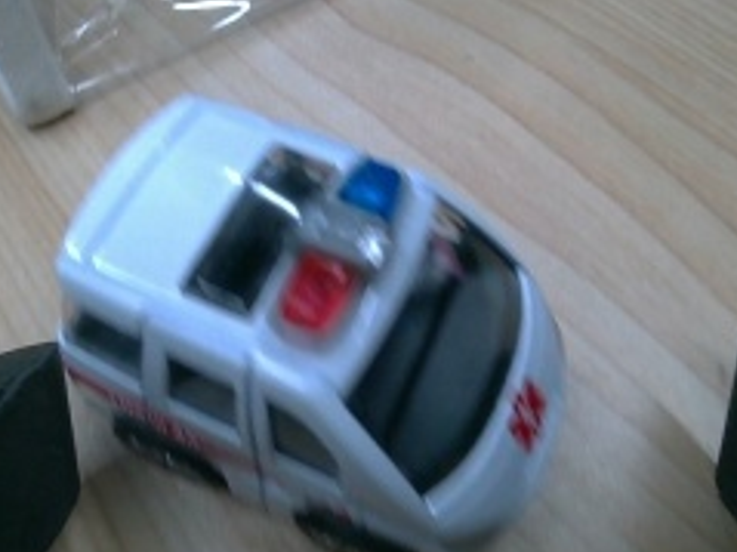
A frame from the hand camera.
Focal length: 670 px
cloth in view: false
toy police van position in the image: (303, 331)
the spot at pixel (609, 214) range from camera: 12.0 centimeters
